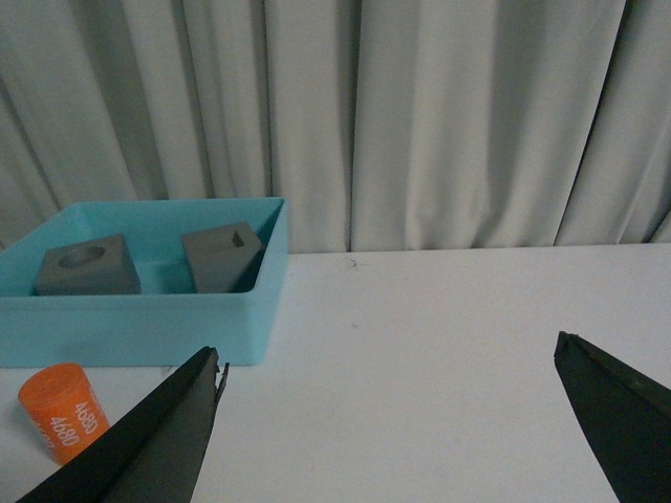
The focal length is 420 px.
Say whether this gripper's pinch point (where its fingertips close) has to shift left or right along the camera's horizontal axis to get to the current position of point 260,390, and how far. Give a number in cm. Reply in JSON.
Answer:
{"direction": "left", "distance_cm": 8.6}

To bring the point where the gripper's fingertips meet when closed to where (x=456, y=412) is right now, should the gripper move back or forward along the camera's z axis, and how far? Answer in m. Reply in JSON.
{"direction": "forward", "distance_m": 0.300}

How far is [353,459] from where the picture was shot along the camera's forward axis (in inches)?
14.23

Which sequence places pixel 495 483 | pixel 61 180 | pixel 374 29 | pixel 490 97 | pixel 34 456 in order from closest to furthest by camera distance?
pixel 495 483, pixel 34 456, pixel 374 29, pixel 490 97, pixel 61 180

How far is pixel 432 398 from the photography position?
41.5 cm

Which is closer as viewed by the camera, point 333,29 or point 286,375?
point 286,375

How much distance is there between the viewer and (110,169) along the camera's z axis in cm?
58.1

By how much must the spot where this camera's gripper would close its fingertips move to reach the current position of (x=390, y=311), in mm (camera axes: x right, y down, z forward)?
(61, 48, 431)

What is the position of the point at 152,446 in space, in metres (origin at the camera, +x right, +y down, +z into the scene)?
(-0.031, 0.033, 0.071)

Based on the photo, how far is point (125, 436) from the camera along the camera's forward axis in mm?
70

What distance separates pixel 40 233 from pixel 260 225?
10.94 inches

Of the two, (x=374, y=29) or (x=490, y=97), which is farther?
(x=490, y=97)

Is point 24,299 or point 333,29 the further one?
point 333,29

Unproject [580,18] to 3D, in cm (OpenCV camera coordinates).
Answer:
(27.4, -26.8, 46.5)

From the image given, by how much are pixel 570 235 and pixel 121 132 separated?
677mm

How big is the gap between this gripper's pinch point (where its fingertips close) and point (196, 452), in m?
0.04

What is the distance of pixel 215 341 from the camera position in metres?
0.43

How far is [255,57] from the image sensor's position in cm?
50.5

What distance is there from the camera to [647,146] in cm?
54.7

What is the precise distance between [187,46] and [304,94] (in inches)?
6.02

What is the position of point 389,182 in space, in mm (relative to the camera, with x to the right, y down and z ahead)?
(75, -104, 588)

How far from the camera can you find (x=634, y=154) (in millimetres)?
555

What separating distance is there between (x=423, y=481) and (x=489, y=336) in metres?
0.20

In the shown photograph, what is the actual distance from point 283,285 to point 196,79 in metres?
0.29

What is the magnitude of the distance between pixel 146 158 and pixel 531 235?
0.58 metres

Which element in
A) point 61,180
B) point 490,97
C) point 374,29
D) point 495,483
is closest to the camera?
point 495,483

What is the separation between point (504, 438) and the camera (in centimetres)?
37.5
